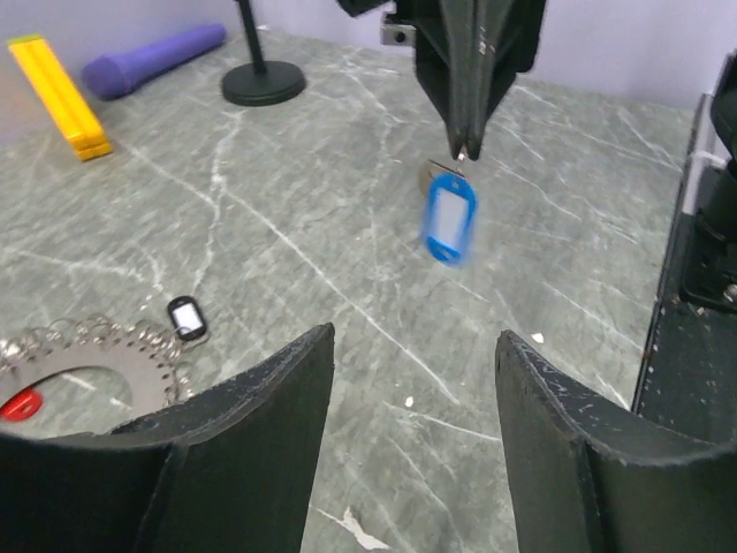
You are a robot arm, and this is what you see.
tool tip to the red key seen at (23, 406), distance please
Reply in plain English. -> The distance from the fingertips to the red key seen at (23, 406) is 32.4 centimetres.
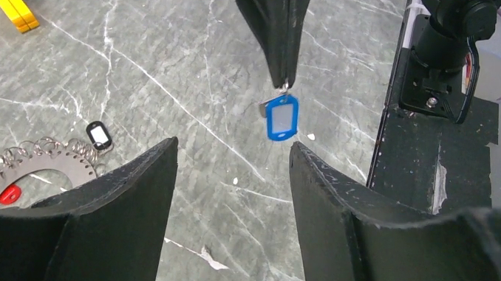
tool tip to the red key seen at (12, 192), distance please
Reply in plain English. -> The distance from the fingertips to the red key seen at (12, 192) is 34.3 centimetres.
